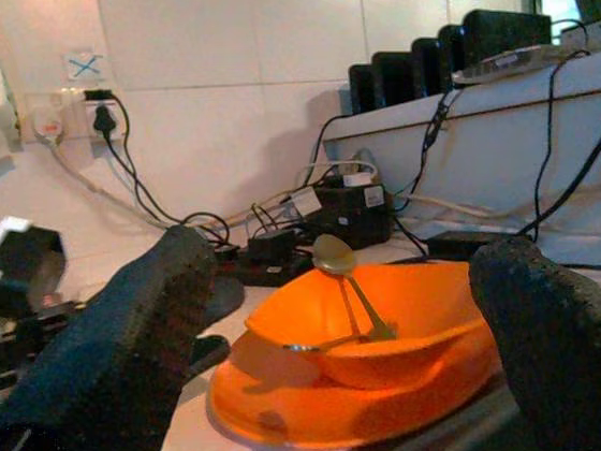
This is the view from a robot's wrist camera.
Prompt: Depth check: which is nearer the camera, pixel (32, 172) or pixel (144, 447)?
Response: pixel (144, 447)

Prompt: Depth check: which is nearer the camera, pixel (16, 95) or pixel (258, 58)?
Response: pixel (16, 95)

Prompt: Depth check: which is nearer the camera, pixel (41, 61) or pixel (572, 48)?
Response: pixel (572, 48)

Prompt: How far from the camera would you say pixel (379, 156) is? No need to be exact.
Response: 805 millimetres

